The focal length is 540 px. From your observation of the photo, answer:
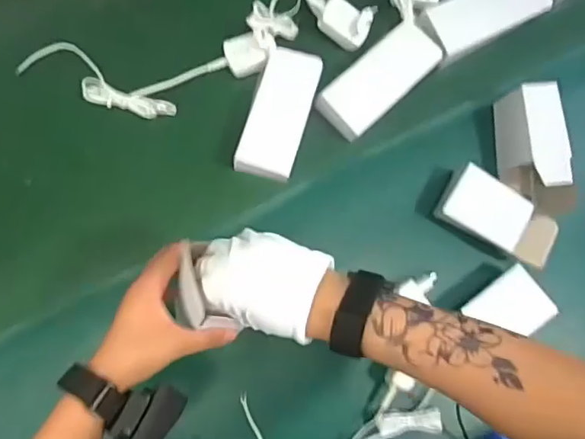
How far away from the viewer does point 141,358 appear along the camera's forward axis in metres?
0.425

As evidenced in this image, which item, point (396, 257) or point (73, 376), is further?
point (396, 257)

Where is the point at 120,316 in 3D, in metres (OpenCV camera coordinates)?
(-0.138, 0.078, 0.434)

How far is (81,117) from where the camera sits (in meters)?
0.644

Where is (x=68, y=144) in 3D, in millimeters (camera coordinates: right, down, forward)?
(-269, -90, 644)

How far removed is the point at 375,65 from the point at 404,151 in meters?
0.114

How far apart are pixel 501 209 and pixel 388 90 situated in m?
0.186

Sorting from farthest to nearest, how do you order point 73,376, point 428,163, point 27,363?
point 428,163 → point 27,363 → point 73,376

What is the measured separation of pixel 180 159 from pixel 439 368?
40.5 centimetres

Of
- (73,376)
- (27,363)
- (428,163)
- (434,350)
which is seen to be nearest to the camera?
(434,350)

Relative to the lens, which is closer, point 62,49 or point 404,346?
point 404,346

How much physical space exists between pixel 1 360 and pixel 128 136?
288 mm

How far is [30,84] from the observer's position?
64.5 cm

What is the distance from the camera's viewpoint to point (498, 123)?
26.41 inches

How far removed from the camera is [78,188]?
0.644 meters

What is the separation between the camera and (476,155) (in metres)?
0.677

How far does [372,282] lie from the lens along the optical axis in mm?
403

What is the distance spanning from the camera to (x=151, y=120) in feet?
2.118

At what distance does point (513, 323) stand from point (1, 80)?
65.1 centimetres

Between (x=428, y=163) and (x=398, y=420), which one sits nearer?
(x=398, y=420)

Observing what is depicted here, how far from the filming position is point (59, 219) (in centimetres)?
64.2

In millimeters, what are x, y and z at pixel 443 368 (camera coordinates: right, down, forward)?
(98, 96, 357)

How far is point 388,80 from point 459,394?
0.387 metres
